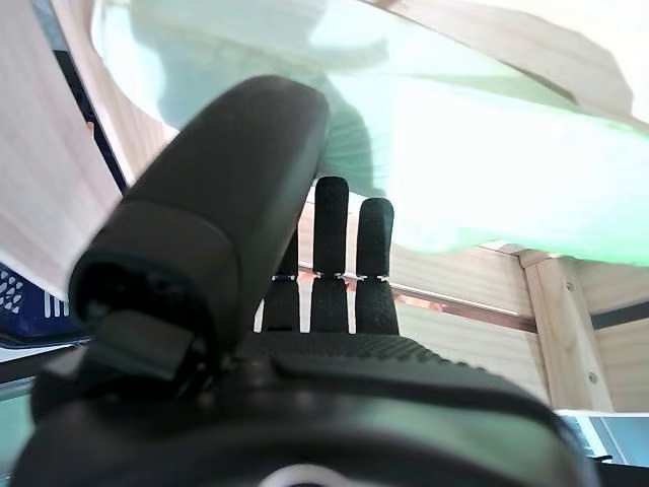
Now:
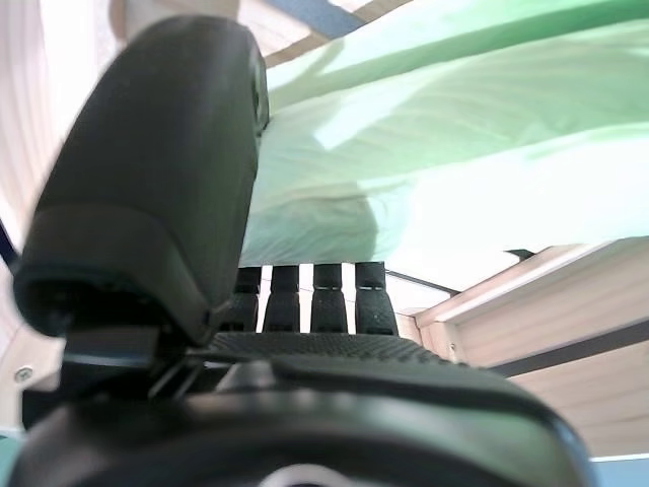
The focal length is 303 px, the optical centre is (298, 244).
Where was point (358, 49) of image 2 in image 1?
out of view
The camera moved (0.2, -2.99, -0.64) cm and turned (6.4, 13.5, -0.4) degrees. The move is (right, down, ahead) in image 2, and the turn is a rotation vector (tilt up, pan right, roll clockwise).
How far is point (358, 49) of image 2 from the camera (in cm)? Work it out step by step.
Same point in image 1: out of view, so can't triangulate
Depth ≈ 12.7 cm
